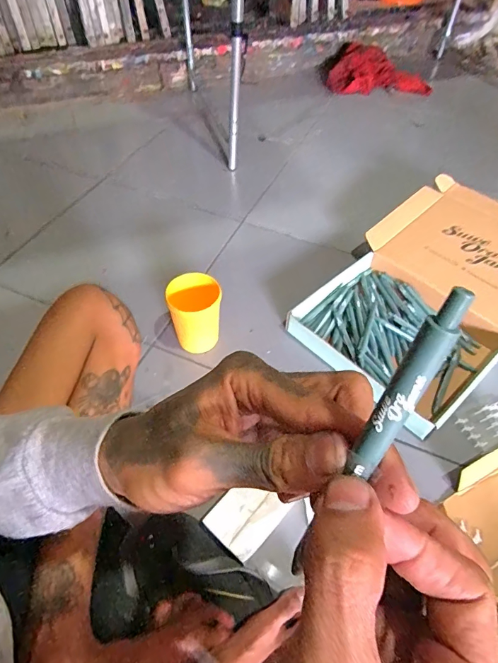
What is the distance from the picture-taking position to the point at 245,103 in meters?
1.24

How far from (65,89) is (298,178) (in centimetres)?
75.5

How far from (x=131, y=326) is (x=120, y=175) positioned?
0.64 metres

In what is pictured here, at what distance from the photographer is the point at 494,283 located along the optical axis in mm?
750

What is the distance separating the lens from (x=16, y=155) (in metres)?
1.06

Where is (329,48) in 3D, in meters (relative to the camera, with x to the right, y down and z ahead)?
(0.274, -0.958, 1.357)

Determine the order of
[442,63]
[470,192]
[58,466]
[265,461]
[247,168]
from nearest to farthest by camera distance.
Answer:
[265,461]
[58,466]
[470,192]
[247,168]
[442,63]

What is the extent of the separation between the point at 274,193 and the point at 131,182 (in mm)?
361

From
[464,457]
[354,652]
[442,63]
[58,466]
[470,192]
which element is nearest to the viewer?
[354,652]

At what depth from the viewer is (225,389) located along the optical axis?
0.18 metres

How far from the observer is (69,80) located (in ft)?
3.88

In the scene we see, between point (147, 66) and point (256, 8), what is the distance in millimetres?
551

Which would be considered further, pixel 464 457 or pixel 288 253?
pixel 288 253

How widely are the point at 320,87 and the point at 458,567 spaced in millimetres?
1464

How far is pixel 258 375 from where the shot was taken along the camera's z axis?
0.592 feet

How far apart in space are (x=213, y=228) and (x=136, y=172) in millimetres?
300

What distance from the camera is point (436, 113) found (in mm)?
1291

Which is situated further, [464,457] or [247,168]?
[247,168]

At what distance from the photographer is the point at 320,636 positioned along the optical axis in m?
0.11

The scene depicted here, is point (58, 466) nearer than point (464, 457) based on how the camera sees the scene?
Yes

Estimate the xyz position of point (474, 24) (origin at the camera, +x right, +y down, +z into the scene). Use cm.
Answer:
(82.6, -112.7, 147.3)

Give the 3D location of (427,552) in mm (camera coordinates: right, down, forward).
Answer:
(60, 75, 136)

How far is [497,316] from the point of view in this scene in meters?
0.71
